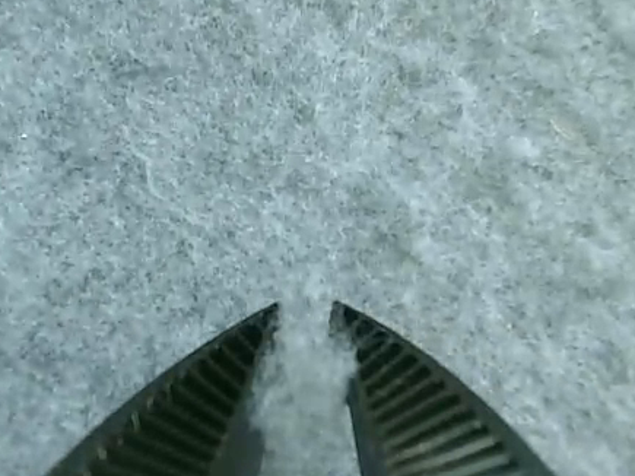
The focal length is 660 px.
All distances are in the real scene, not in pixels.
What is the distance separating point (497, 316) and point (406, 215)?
0.026m

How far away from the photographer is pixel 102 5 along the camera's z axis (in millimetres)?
135

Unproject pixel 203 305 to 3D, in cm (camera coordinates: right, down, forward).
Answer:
(-2.3, 1.4, 13.1)

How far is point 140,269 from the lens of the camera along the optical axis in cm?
13.2

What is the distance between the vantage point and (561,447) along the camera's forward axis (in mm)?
129

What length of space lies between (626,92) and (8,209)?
0.416 ft

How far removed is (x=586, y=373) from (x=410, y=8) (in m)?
0.080

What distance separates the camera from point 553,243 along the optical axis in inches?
5.16

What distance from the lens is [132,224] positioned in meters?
0.133

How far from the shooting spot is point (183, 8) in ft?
0.442

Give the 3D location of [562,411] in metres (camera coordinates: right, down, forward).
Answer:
(0.047, 0.033, 0.129)

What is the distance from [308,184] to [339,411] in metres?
0.045

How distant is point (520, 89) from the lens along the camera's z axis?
13.3cm

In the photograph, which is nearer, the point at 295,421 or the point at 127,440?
the point at 127,440

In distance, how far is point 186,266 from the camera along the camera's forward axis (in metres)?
0.132

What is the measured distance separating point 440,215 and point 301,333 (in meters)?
0.036

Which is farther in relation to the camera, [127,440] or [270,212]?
[270,212]

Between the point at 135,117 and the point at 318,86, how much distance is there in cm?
3.8

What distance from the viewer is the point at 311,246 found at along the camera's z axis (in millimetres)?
132

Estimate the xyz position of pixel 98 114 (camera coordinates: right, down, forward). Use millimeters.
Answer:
(-45, -25, 134)
